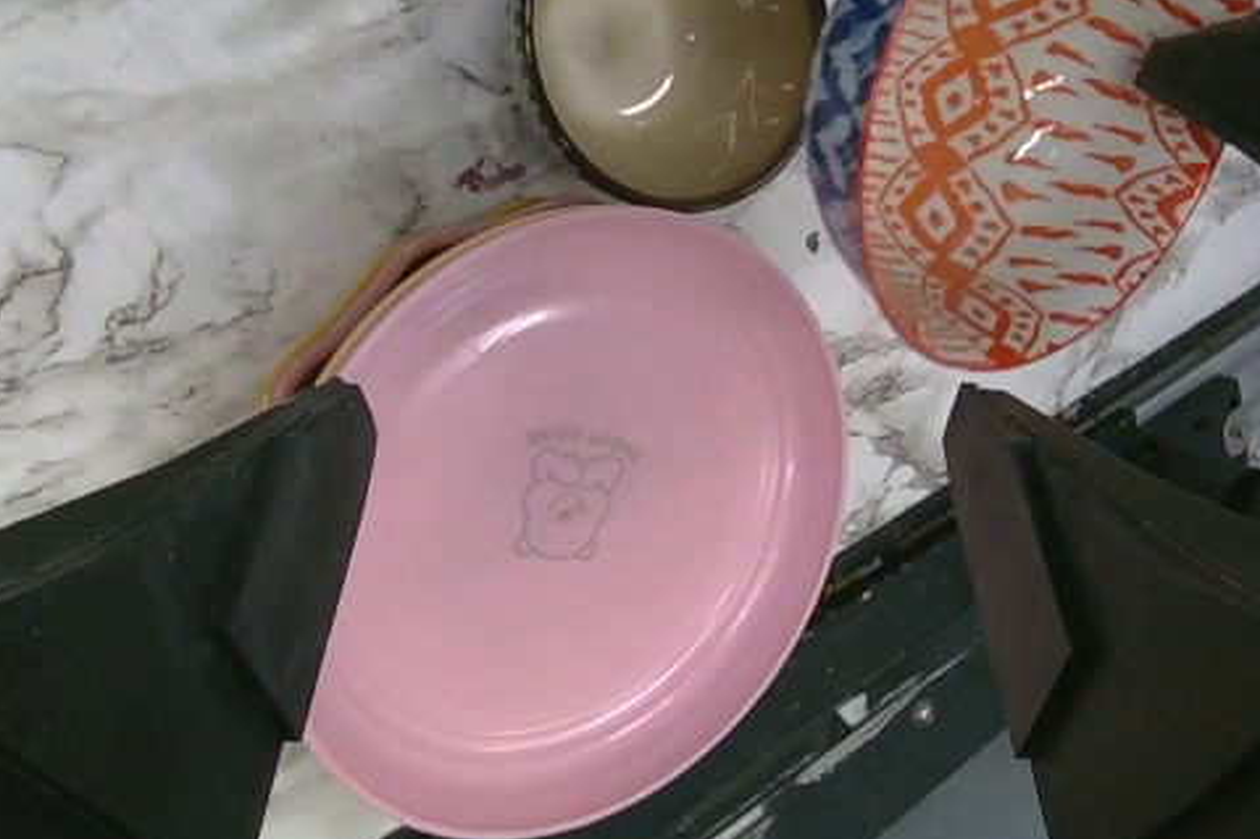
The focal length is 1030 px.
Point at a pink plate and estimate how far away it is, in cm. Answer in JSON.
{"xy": [603, 516], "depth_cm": 34.3}
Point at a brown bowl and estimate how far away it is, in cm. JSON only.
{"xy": [669, 3], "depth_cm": 36.9}
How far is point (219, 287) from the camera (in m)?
0.311
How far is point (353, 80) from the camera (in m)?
0.326
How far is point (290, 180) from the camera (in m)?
0.319
